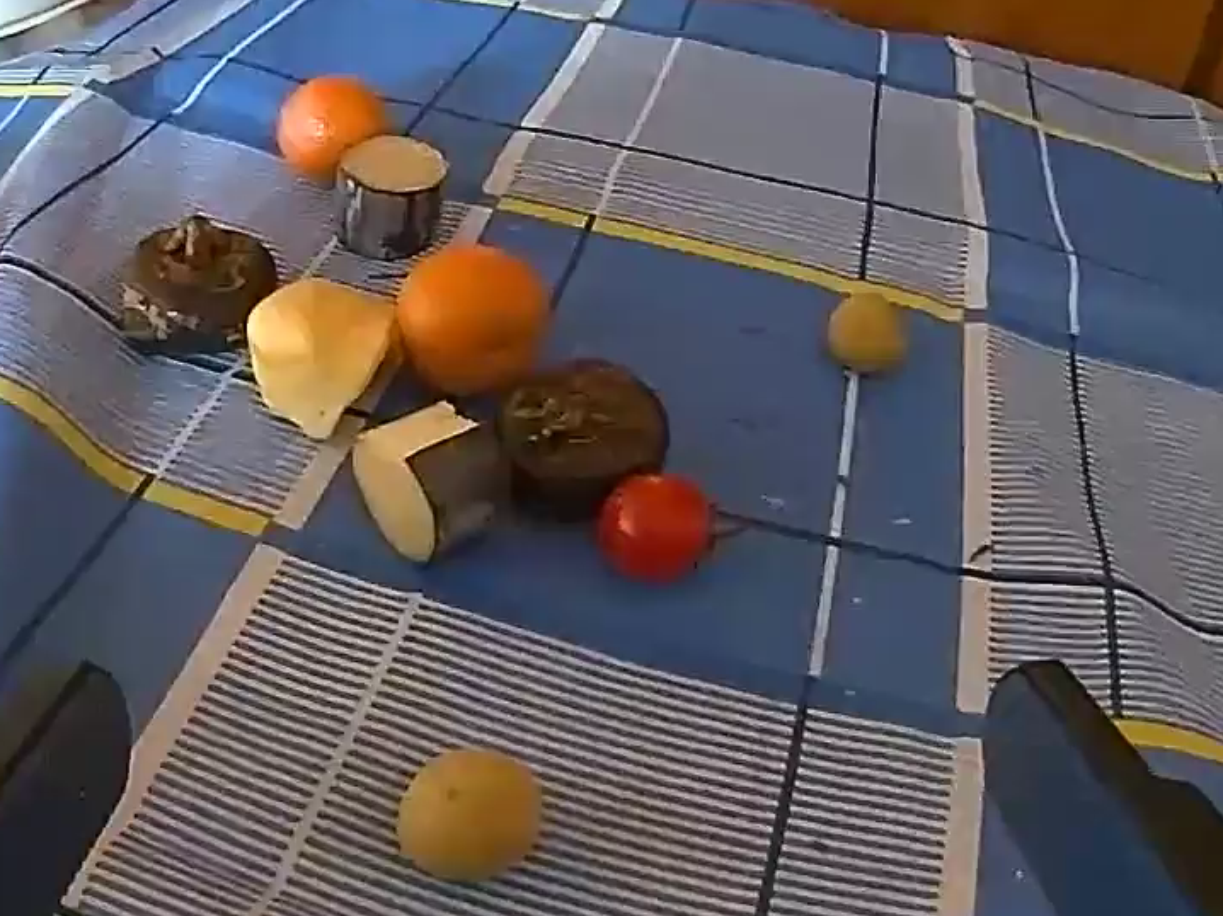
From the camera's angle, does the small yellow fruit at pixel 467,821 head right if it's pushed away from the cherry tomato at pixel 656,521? no
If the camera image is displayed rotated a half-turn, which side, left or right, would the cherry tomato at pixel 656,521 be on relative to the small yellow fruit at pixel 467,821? left
